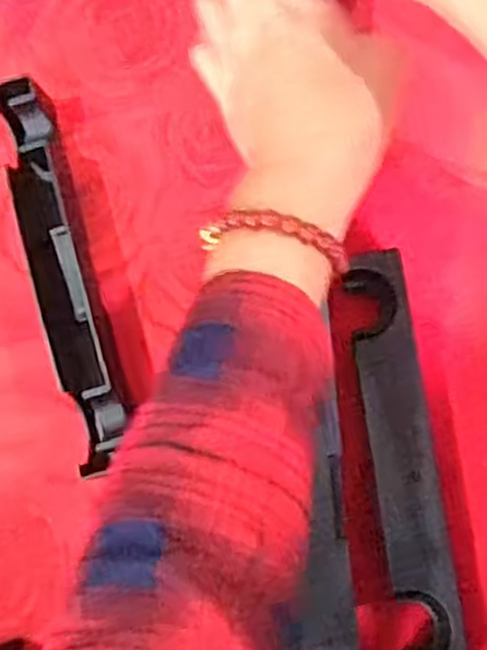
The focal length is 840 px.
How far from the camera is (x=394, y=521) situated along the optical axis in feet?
1.220

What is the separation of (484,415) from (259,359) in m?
0.151

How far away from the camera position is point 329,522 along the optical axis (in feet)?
1.219

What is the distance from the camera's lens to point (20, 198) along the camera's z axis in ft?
1.377

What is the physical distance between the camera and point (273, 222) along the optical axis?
1.049 feet

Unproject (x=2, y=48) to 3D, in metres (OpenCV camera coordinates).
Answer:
(-0.125, -0.147, 0.464)

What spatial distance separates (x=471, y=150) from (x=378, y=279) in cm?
9.0

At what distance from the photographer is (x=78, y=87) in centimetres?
45.4

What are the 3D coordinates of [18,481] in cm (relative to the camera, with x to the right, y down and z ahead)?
(-10.7, 7.6, 43.1)

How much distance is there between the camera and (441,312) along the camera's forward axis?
408 millimetres

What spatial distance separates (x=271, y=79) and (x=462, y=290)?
0.460 ft

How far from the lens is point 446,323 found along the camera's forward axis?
0.407m

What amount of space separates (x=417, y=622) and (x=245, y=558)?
0.145 metres

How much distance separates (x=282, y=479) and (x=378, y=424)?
0.102 meters

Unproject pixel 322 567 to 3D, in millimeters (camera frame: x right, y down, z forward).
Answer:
(36, 106, 369)

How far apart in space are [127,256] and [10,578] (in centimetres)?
16.4

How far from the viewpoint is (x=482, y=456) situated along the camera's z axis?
396mm

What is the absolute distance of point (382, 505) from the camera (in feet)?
1.229
